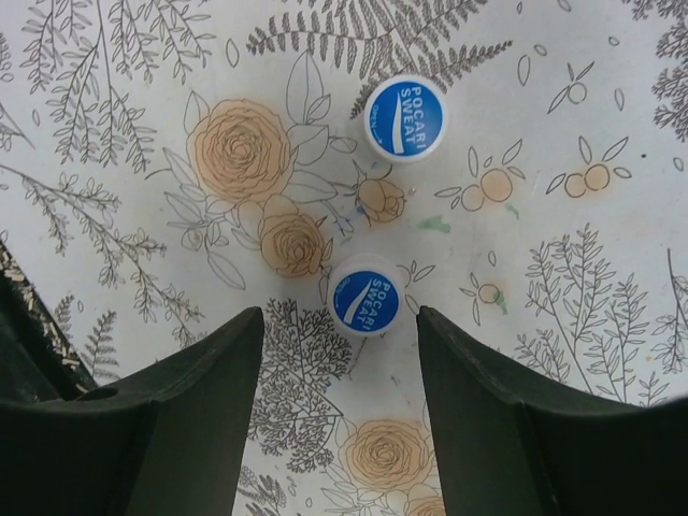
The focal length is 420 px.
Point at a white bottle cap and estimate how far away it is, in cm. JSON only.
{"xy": [404, 115], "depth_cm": 14.1}
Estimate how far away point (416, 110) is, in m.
0.140
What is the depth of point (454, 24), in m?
0.146
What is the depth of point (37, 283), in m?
0.184
